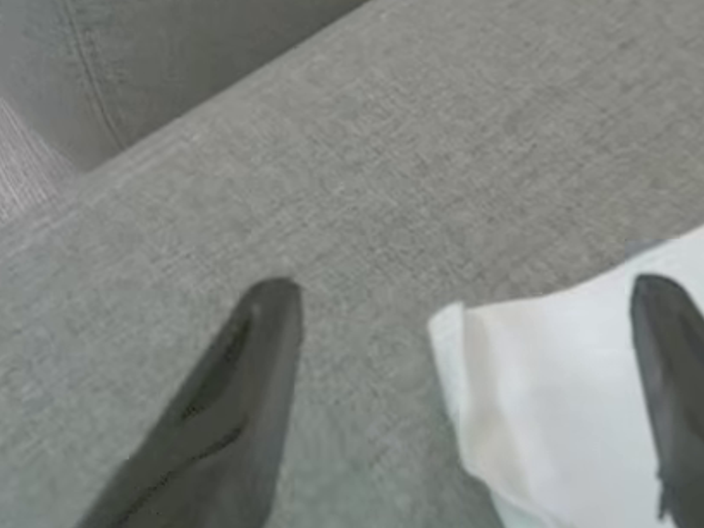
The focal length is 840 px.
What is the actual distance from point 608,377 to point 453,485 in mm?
31

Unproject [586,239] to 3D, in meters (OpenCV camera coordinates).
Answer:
(0.042, -0.004, 0.147)

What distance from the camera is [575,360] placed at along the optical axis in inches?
5.40

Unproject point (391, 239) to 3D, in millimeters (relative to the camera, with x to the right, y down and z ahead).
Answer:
(8, -5, 156)

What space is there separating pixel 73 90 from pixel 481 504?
227 mm

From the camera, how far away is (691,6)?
167mm

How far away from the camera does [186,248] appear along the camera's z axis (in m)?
0.167

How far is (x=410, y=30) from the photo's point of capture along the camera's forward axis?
182 millimetres

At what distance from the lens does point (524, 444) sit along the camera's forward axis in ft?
0.433

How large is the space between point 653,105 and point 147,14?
174 mm

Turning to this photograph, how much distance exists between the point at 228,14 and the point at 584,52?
144 mm

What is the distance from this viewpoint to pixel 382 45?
0.594ft

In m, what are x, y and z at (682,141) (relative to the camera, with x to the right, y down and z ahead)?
(0.063, -0.023, 0.152)

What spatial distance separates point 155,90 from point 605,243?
0.194 m

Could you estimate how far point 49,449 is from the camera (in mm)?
151

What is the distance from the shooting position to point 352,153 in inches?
6.62

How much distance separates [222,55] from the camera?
0.286 metres
